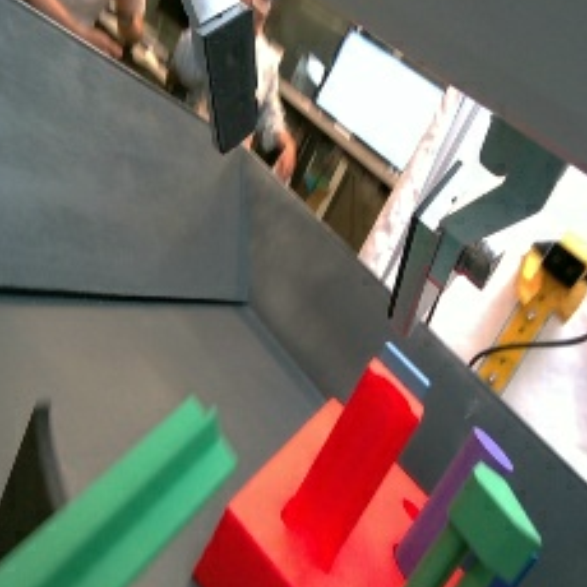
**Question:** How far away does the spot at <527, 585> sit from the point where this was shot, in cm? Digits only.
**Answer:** 45.0

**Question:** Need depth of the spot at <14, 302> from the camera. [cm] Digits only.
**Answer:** 33.1

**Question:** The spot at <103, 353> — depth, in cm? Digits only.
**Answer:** 35.5

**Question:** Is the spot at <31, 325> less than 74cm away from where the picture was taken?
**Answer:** Yes

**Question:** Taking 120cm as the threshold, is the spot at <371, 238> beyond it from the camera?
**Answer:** No

